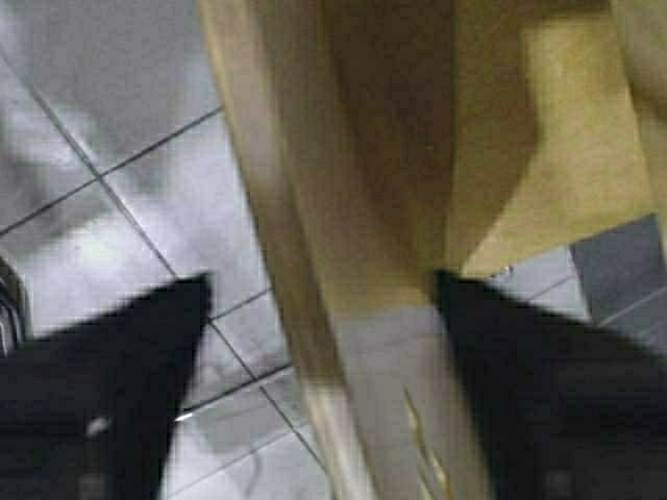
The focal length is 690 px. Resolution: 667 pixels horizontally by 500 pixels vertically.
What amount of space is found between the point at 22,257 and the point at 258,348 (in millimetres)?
344

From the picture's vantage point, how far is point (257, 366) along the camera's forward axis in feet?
3.386

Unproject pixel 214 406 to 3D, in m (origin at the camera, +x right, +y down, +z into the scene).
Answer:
(-0.179, 0.212, 1.057)

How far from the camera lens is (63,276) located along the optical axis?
89.7 cm

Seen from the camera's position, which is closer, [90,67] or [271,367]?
[90,67]

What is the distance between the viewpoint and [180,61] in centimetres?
78.9

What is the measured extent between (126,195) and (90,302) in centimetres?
16.7

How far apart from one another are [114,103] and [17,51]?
11.1cm

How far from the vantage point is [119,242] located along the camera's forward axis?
88.8 centimetres

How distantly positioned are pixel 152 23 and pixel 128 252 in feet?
0.957

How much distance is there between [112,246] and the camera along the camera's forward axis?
88.9cm

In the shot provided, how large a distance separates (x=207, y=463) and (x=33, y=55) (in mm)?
670

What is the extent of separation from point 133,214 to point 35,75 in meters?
0.197

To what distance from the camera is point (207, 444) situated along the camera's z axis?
1.096 m

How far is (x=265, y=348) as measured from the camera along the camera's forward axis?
3.344ft

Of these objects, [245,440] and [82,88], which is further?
[245,440]

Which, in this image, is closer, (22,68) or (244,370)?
(22,68)

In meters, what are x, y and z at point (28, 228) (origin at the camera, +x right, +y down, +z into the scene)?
(-0.374, -0.049, 0.855)

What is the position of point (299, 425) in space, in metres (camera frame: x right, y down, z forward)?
(-0.051, 0.253, 1.114)

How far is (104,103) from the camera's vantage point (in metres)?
0.796

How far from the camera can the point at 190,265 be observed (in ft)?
3.040
